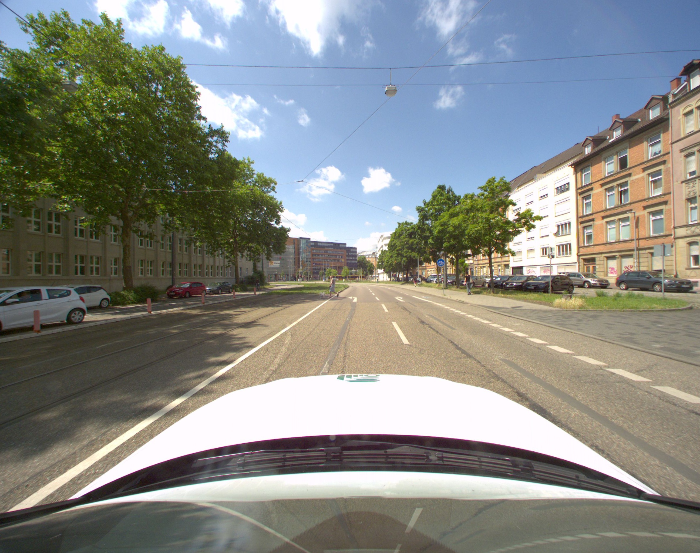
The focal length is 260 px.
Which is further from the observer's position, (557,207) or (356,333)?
(557,207)

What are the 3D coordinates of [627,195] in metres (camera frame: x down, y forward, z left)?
(-7.90, 26.38, -27.46)

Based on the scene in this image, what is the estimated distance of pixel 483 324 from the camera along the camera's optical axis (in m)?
8.64

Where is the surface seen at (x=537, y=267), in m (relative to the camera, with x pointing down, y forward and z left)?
(-1.10, 39.01, -27.25)

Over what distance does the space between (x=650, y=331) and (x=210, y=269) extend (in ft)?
168

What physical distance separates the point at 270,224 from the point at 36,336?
29.7 m

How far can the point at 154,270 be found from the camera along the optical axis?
109 ft

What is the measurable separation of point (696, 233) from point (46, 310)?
39.4m

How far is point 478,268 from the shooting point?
5730cm

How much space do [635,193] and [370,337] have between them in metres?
33.7

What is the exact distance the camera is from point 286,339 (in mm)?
6720

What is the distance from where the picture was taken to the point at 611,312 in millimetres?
10744

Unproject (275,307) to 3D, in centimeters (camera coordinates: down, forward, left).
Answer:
(171, 1401, 425)

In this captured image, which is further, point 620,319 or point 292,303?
point 292,303

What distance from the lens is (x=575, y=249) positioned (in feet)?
106

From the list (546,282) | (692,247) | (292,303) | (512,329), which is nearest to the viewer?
(512,329)

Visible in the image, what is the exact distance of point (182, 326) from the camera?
344 inches

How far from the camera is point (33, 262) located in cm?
2114

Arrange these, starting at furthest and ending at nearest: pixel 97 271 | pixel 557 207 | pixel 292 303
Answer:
1. pixel 557 207
2. pixel 97 271
3. pixel 292 303

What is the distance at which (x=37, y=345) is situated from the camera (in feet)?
21.7

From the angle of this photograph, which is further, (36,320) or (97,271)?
(97,271)

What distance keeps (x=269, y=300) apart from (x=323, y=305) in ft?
18.4

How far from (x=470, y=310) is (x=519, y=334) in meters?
5.62
